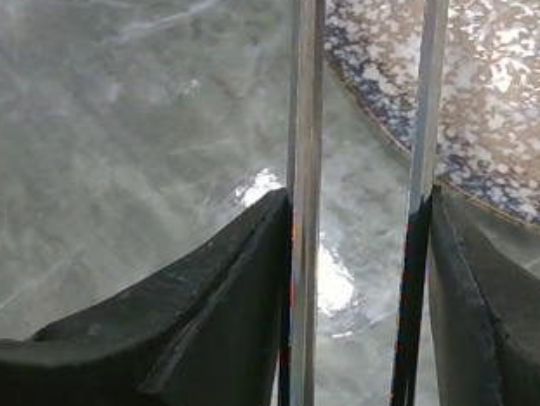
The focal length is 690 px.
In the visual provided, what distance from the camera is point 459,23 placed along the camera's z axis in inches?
8.69

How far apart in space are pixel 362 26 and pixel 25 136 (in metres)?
0.144

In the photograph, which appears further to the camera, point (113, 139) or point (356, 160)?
point (113, 139)

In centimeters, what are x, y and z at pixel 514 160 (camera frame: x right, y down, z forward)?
(7.8, -1.3, 20.9)

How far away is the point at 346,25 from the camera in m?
0.225

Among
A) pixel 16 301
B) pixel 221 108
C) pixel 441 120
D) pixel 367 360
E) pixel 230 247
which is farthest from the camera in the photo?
pixel 16 301

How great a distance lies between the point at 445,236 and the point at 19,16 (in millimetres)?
235

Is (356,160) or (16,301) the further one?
(16,301)

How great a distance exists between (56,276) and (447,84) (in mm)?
163

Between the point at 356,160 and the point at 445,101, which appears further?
the point at 356,160

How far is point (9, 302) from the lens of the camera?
0.284m

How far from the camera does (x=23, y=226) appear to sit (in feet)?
0.931

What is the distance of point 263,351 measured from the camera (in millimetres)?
122

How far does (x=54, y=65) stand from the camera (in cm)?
28.3

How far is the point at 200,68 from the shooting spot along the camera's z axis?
10.30 inches

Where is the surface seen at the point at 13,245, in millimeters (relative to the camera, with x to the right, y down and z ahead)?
(-98, 15, 285)

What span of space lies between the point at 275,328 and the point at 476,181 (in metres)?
0.099

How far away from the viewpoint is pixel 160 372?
0.072 m

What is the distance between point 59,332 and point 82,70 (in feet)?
0.698

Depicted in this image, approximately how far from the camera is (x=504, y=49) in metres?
0.215

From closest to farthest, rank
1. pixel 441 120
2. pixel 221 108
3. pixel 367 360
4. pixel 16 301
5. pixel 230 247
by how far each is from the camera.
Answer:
pixel 230 247 < pixel 441 120 < pixel 367 360 < pixel 221 108 < pixel 16 301

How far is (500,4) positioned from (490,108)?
3.6 cm

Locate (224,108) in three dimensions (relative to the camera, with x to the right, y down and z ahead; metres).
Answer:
(-0.016, -0.035, 0.258)
